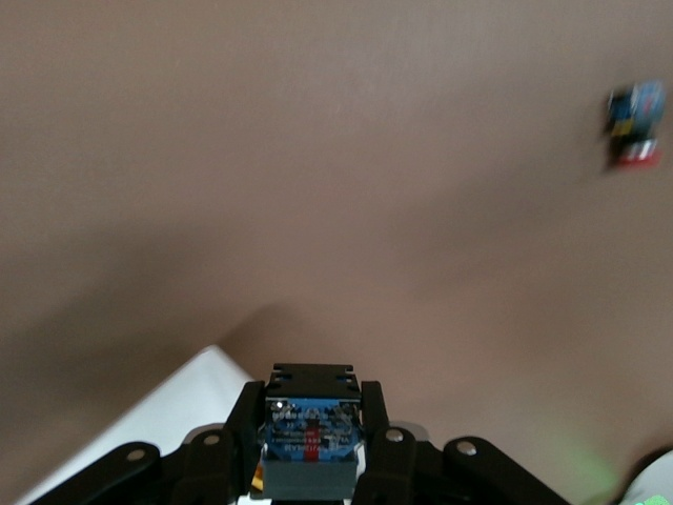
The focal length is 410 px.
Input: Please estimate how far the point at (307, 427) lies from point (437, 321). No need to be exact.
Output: 33 centimetres.
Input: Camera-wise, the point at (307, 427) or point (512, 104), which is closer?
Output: The point at (307, 427).
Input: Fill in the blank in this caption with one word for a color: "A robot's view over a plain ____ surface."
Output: Brown
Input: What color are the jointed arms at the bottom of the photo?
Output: The jointed arms are black.
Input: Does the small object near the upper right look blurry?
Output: Yes, it does
